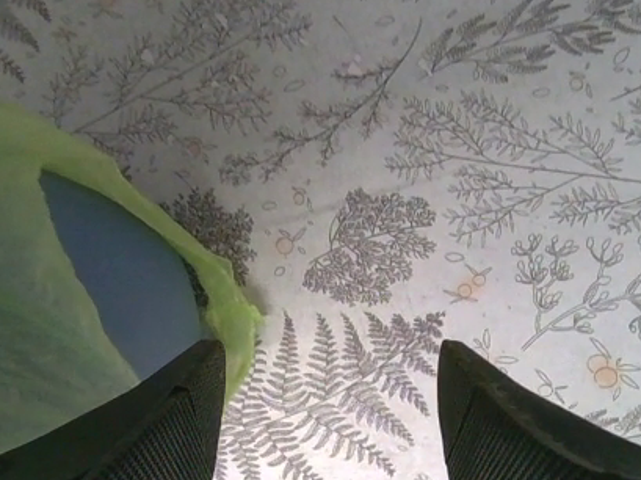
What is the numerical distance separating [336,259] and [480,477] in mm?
218

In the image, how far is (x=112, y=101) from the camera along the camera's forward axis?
341mm

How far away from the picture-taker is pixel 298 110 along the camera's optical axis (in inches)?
12.60

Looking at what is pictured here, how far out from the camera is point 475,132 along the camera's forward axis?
0.991 feet

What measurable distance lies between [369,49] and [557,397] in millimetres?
197

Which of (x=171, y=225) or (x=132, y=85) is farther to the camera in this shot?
(x=132, y=85)

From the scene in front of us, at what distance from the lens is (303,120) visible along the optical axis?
0.320m

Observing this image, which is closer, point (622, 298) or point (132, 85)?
point (622, 298)

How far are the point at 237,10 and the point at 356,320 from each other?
0.174m

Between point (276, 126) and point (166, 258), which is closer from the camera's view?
point (166, 258)

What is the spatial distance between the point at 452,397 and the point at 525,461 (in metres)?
0.048

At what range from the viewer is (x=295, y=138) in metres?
0.321

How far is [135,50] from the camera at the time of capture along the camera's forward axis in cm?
33.8

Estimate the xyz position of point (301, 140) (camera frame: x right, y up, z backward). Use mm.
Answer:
(-10, 51, -320)

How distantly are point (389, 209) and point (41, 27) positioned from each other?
0.726 feet

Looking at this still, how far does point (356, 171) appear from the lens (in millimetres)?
314

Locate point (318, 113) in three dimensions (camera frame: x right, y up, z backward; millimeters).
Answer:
(-1, 65, -318)

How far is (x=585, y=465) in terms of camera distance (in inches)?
2.71

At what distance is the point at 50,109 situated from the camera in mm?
347

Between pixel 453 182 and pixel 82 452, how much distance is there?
0.250 m

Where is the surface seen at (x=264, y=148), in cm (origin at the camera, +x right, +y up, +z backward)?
(-3.0, 4.8, -32.4)
